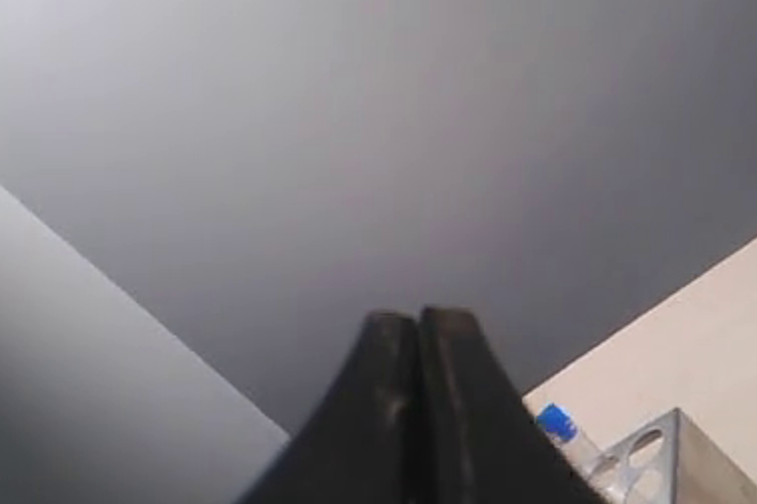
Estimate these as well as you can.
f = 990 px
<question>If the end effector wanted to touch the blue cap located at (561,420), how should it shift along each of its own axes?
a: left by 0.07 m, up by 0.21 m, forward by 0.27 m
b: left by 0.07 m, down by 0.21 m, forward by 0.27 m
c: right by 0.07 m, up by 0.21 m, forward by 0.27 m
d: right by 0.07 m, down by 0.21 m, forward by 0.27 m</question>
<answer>d</answer>
